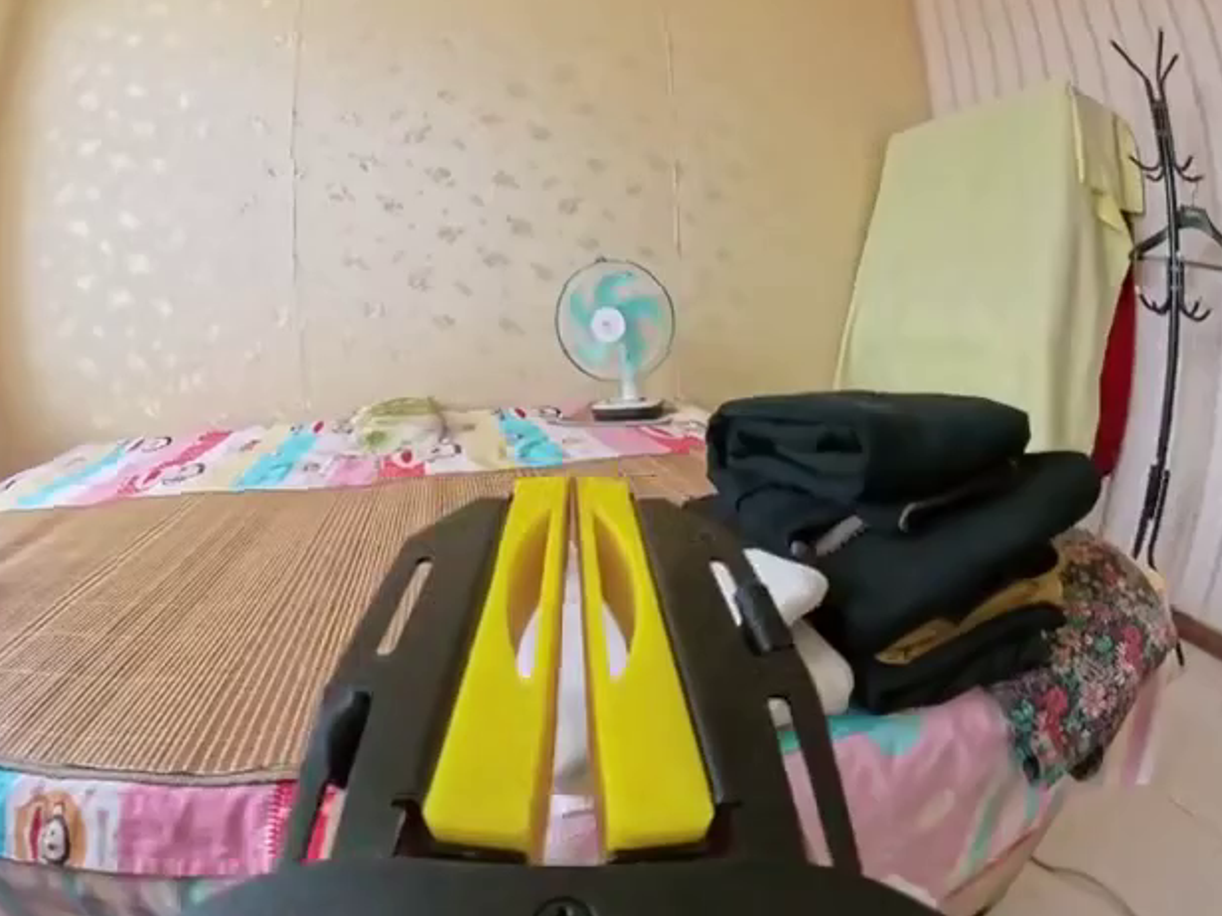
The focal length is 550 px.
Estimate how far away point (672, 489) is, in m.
1.080
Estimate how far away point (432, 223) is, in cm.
180.6
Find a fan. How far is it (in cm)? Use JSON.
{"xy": [611, 320], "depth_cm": 171.7}
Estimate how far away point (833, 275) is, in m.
2.011
